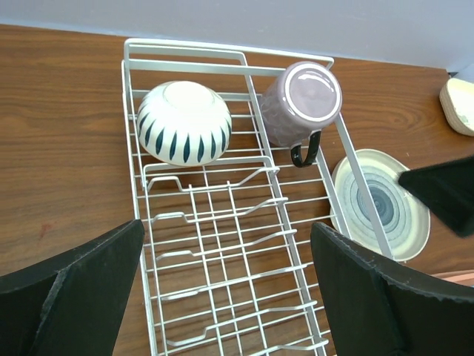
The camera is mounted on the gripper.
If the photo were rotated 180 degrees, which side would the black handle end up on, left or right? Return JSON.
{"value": "left"}
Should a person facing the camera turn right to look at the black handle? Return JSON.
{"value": "no"}
